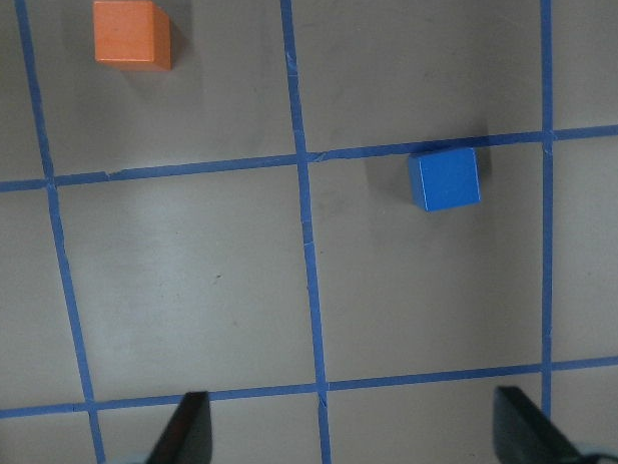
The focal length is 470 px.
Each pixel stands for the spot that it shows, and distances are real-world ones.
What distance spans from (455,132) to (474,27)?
9.6 cm

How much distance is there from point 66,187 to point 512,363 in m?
0.49

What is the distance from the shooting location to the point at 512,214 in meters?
0.46

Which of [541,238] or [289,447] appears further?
[289,447]

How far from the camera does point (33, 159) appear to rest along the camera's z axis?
45.2 centimetres

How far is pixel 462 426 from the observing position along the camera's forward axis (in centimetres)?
50.1

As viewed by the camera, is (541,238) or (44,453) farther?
(44,453)

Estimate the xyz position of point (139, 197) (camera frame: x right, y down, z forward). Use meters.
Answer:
(-0.166, -0.033, 0.458)

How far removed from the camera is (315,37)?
43.0 cm

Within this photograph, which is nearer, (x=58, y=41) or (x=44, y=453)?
(x=58, y=41)

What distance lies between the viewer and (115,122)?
445 millimetres

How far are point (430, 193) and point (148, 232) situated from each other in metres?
0.27

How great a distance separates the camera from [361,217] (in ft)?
1.51

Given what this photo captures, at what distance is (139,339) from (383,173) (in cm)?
30.1

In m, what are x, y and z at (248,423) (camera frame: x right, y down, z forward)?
(-0.065, 0.206, 0.502)

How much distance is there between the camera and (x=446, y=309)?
477mm

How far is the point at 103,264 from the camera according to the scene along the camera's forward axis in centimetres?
47.1

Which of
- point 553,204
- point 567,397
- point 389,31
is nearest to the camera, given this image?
point 389,31

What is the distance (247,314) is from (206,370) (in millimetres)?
76

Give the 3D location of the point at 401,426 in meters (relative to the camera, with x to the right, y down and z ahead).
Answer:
(0.099, 0.210, 0.502)

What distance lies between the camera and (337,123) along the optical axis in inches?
17.48

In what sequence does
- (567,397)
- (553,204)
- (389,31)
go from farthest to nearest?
(567,397), (553,204), (389,31)

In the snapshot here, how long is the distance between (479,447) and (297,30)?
1.545ft
